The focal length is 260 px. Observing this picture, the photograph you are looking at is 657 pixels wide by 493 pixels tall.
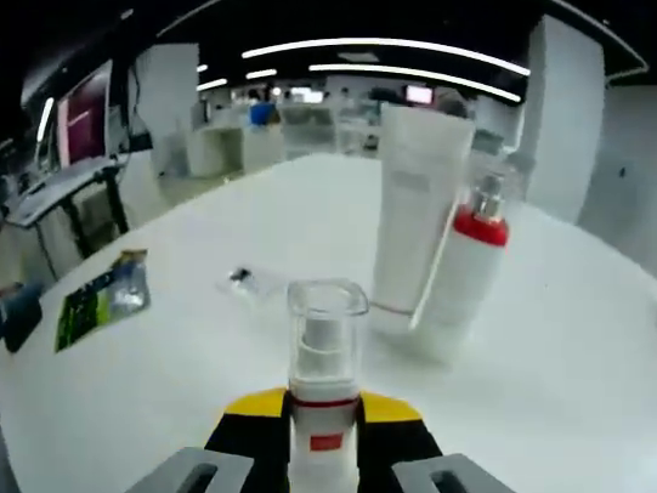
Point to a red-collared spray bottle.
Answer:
(469, 275)

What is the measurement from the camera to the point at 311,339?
0.278 feet

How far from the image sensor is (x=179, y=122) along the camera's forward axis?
3.17 metres

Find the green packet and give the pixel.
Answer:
(102,295)

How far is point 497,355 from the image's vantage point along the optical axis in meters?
0.20

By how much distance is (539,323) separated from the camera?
0.23 meters

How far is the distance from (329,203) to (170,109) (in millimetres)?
4158

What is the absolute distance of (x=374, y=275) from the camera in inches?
7.97

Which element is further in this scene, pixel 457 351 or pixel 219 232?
pixel 219 232

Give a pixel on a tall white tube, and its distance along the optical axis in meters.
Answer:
(418, 220), 0.159 meters

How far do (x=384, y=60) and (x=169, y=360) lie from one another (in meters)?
5.21

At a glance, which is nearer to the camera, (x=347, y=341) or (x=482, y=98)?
(x=347, y=341)

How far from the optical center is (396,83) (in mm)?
3926

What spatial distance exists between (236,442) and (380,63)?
17.187ft

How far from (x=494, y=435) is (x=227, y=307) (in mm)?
271

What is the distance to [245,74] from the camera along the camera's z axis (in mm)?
3964

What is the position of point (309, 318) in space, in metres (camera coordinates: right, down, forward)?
(-0.007, 0.024, 0.084)

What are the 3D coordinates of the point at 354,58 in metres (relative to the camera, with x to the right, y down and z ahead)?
(0.474, -3.560, 3.893)

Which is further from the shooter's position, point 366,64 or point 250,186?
point 366,64

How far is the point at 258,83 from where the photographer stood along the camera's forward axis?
4.14m

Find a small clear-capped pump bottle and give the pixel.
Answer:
[322, 347]
